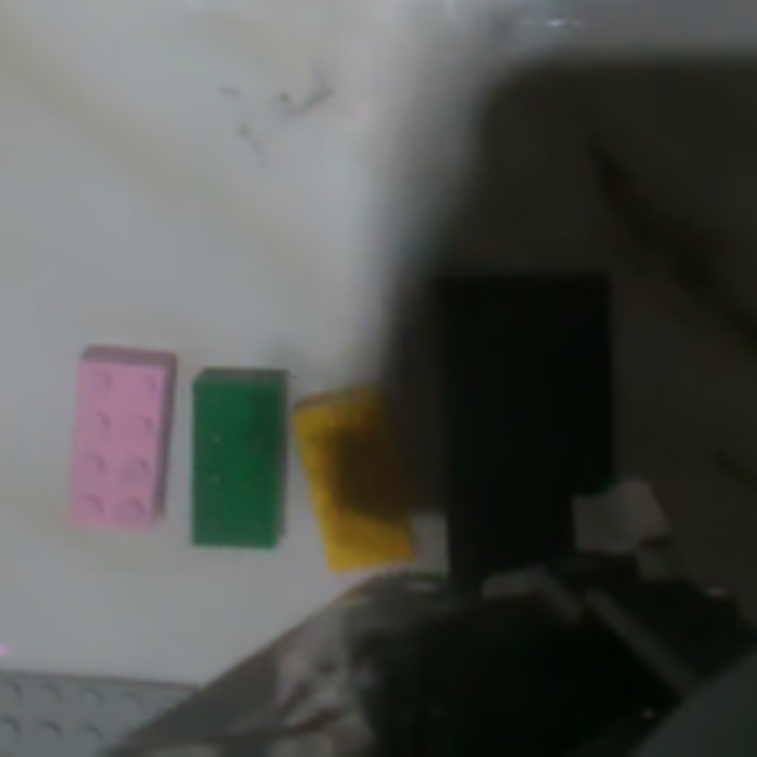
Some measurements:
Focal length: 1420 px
The pink brick — real length? about 3.3 centimetres
What gripper opening do I need for the pink brick? about 1.7 centimetres
Find the distance between the pink brick and the camera. about 26.1 centimetres
